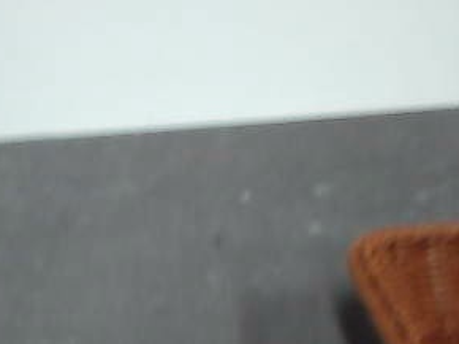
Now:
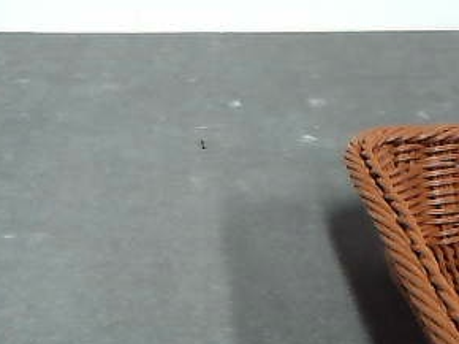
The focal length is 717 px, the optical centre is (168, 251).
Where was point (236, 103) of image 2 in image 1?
[247, 196]
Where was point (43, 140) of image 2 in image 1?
[70, 245]
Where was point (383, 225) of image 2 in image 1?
[384, 329]
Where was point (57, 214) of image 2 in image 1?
[87, 320]
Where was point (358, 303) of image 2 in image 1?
out of view
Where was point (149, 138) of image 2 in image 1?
[167, 237]
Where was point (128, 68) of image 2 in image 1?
[144, 167]
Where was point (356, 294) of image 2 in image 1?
out of view
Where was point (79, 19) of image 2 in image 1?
[96, 121]
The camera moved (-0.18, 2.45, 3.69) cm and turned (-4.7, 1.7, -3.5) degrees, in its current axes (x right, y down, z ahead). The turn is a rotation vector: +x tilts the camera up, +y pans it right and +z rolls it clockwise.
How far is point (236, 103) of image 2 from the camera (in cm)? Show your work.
In image 1: (247, 196)
Lens distortion: small
Without the rotation = (247, 196) rotated by (4.7, -1.7, 3.5) degrees = (231, 141)
Shift in y = 141 − 103 = 38 px
Pixels from centre = 141 − 251 = -110 px
Depth = (focal length × move down − pixels from centre × move ahead) ÷ shift = (717 × 2.45 − (-110) × 3.69) ÷ 38 = (1756.65 − (-405.9)) ÷ 38 = 2162.55 ÷ 38 = 56.9 cm
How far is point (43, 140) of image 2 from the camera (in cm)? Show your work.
In image 1: (70, 245)
Lens distortion: small
Without the rotation = (70, 245) rotated by (4.7, -1.7, 3.5) degrees = (50, 179)
Shift in y = 179 − 140 = 39 px
Pixels from centre = 179 − 251 = -72 px
Depth = (focal length × move down − pixels from centre × move ahead) ÷ shift = (717 × 2.45 − (-72) × 3.69) ÷ 39 = (1756.65 − (-265.68)) ÷ 39 = 2022.33 ÷ 39 = 51.9 cm
